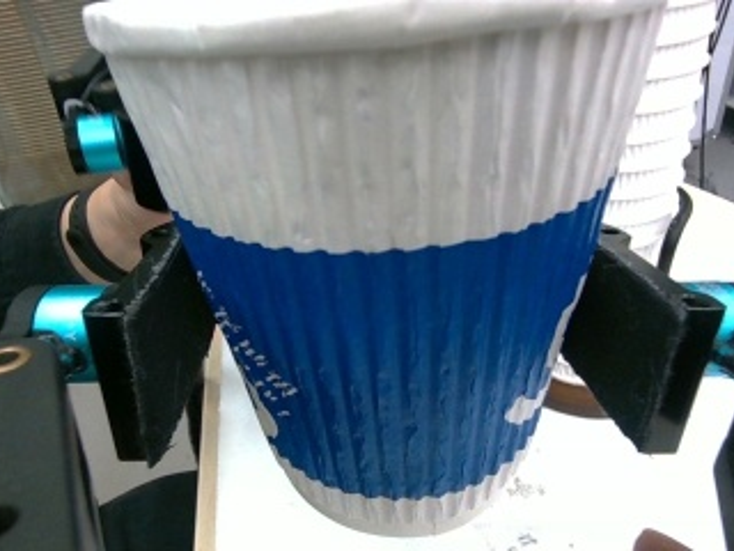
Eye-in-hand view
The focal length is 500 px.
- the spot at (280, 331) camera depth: 7.2 cm
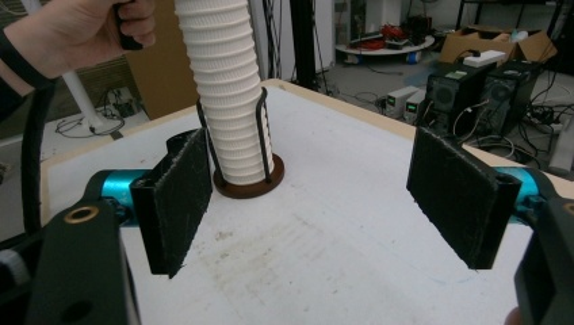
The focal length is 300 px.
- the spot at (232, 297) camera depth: 28.5 cm
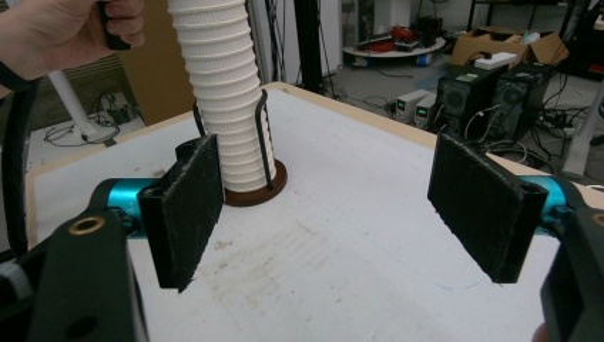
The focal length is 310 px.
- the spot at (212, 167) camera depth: 10.2 cm
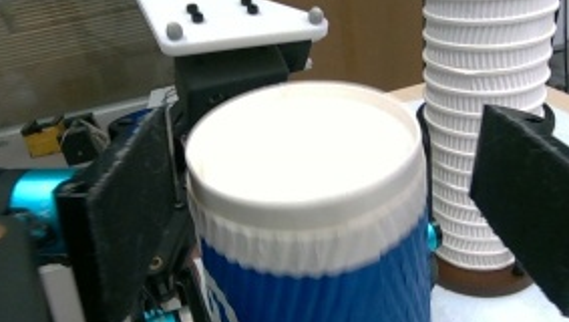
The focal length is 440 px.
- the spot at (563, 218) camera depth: 7.9 cm
